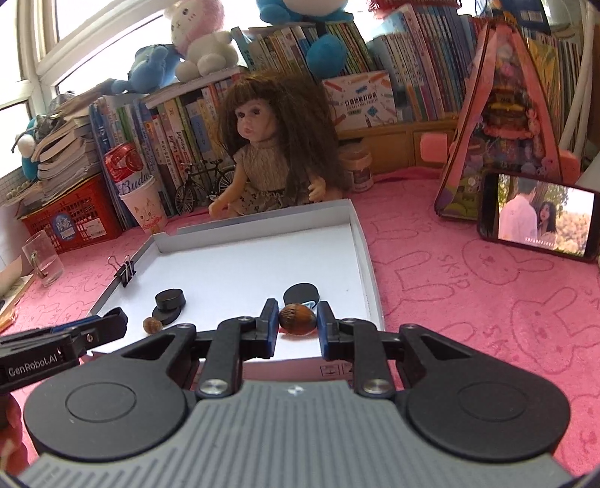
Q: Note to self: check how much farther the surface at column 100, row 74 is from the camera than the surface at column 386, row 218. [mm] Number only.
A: 201
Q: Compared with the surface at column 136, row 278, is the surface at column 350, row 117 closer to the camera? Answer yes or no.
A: no
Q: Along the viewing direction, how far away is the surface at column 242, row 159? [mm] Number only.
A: 428
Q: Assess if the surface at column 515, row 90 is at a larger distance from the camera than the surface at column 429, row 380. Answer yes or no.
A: yes
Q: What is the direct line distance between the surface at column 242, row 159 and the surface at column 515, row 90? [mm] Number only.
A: 399
